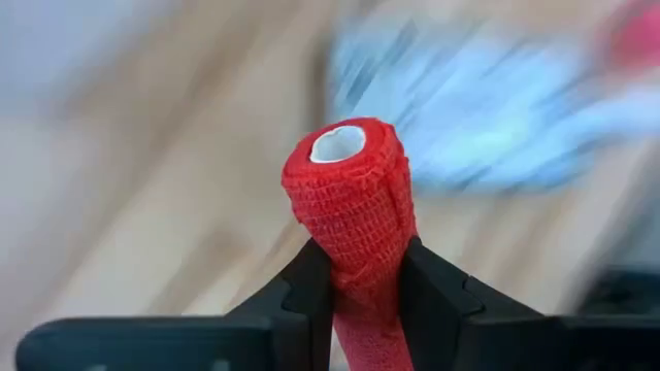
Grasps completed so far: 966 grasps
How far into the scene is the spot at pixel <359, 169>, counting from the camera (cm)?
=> about 7.5 cm
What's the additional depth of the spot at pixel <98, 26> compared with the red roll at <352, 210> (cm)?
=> about 13.7 cm
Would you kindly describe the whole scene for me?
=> A black gripper is holding a red, fabric-like roll with a pale hollow core. The background is heavily blurred, showing a light wood-toned surface with a pale blue item on it. A bit of pink or red is visible near the upper right corner.
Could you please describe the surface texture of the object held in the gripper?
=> Crinkled, woven, gauze-like texture
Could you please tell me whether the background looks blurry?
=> Yes, the background looks blurry.
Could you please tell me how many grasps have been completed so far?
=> 966 grasps
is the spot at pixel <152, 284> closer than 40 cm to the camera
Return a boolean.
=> true
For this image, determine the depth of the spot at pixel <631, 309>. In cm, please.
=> about 29.2 cm
